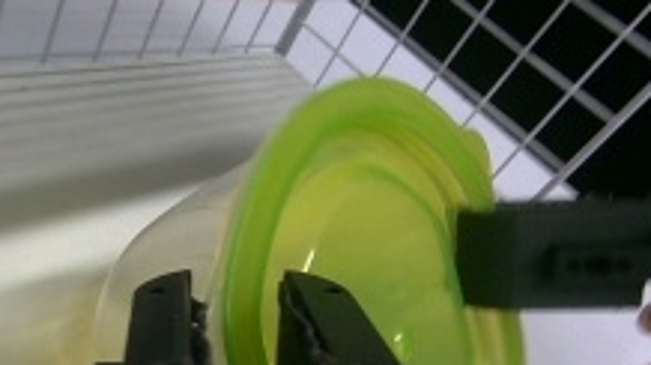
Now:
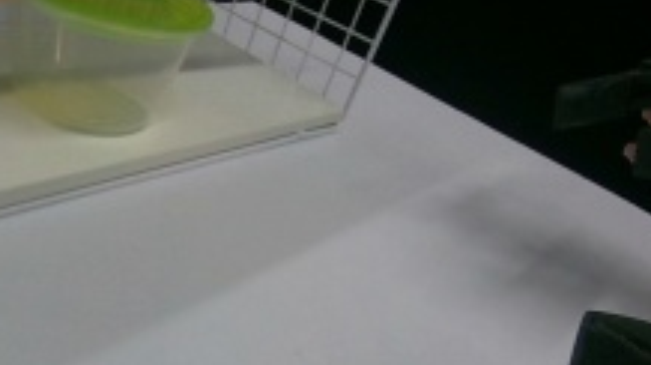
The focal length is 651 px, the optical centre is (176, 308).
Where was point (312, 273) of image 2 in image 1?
out of view
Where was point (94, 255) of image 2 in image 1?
out of view
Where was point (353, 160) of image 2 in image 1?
hidden
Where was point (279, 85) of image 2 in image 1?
hidden
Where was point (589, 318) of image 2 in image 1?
on the gripper
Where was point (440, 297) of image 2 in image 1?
out of view
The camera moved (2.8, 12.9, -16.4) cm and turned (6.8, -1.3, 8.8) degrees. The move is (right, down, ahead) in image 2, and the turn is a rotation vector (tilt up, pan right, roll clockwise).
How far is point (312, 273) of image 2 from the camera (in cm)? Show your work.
Same point in image 1: out of view, so can't triangulate
Estimated depth ≈ 31.8 cm
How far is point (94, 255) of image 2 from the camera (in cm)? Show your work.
Same point in image 1: out of view, so can't triangulate
Estimated depth ≈ 27.9 cm
